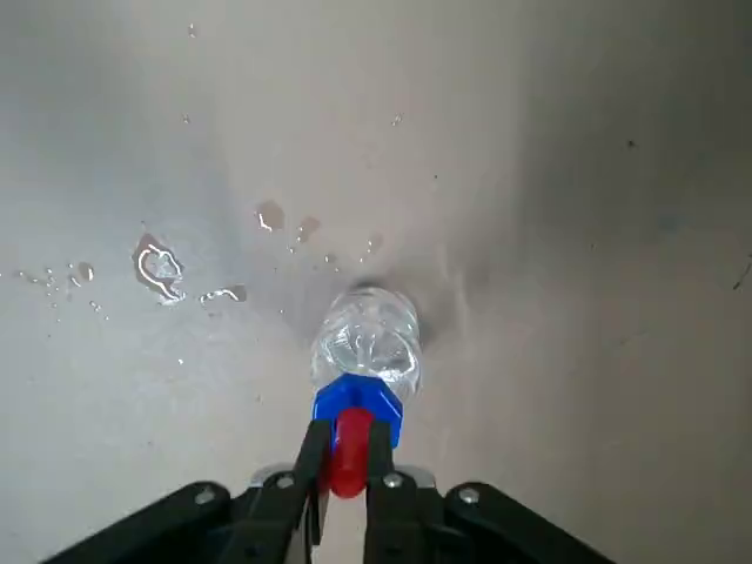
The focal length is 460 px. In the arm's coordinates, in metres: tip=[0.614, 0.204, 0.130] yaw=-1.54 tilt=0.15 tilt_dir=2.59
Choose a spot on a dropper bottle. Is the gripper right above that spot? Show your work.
Dropper bottle: at (368, 341)
Going straight down, the gripper lands at: (352, 443)
Offset right in the picture ≈ -0.002 m
Offset up in the picture ≈ 0.012 m
Picture right, in the arm's axes = (cos(yaw), sin(yaw)) = (cos(-1.54), sin(-1.54)) = (0.031, -1.000)
Picture up, in the arm's axes = (-sin(yaw), cos(yaw)) = (1.000, 0.031)
Move = offset right × picture right + offset up × picture up = -0.002 × (0.031, -1.000) + 0.012 × (1.000, 0.031) = (0.012, 0.002) m
Goal = tip + move = (0.614, 0.204) + (0.012, 0.002) = (0.626, 0.206) m
Distance to move = √(0.012² + 0.002²) = 0.012 m
Lined up (within 0.02 m)? 0.012 < 0.02, so yes
